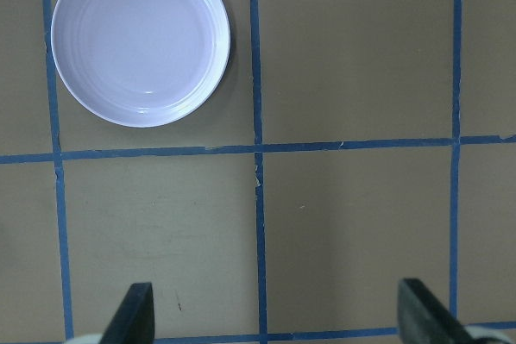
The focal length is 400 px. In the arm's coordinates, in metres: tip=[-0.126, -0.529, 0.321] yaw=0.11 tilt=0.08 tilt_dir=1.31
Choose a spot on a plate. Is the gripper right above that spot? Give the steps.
Plate: at (141, 33)
Spot straight below the gripper: (247, 182)
Error right in the picture ~ -0.122 m
Error up in the picture ~ 0.181 m
Picture right, in the arm's axes = (cos(yaw), sin(yaw)) = (cos(0.11), sin(0.11)) = (0.994, 0.110)
Picture up, in the arm's axes = (-sin(yaw), cos(yaw)) = (-0.110, 0.994)
Move = error right * picture right + error up * picture up = -0.122 * (0.994, 0.110) + 0.181 * (-0.110, 0.994) = (-0.141, 0.166) m
New position = tip + move = (-0.126, -0.529) + (-0.141, 0.166) = (-0.267, -0.363) m
Length of the move = sqrt((-0.141)**2 + 0.166**2) = 0.218 m
Lined up (within 0.02 m)? 0.218 >= 0.02, so no
